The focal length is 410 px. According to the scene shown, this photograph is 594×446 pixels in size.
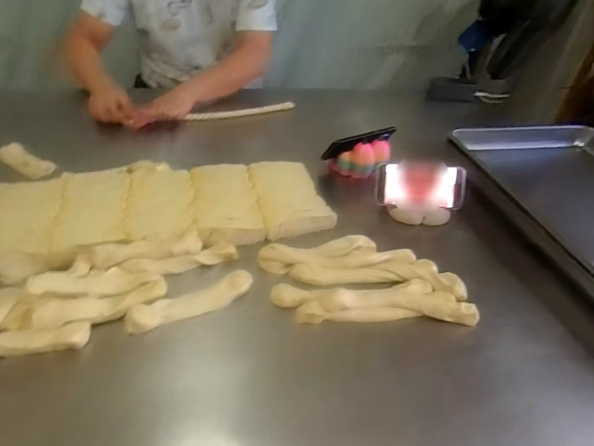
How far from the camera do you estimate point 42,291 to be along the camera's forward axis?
49.9 centimetres

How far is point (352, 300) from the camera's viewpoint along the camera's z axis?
553 mm

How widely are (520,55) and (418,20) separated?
0.458 metres

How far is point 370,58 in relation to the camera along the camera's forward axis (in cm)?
187.2

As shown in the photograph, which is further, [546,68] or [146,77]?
[546,68]

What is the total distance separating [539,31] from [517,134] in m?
0.567

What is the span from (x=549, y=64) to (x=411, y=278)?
5.016ft

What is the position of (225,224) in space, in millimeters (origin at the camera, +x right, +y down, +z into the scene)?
(-113, 3, 648)

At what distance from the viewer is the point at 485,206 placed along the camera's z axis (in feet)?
2.609

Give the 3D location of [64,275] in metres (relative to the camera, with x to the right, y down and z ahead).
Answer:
(-0.310, 0.070, 0.537)

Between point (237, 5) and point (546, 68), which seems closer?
point (237, 5)

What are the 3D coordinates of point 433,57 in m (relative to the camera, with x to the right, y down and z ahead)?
(0.595, -0.718, 1.852)

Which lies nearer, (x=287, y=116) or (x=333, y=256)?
(x=333, y=256)

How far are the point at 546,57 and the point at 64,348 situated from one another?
192.4cm

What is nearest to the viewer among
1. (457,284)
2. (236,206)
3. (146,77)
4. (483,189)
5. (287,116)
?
(457,284)

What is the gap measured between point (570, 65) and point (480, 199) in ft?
4.132

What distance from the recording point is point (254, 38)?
1.150 m

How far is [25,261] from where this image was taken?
0.557m

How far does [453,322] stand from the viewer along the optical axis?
55.6 cm

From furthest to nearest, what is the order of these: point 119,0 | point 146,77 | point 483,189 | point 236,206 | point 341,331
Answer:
point 146,77 > point 119,0 > point 483,189 > point 236,206 > point 341,331

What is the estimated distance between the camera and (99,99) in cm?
91.7

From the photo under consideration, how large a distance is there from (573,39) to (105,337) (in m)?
1.897

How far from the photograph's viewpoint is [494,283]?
659 mm
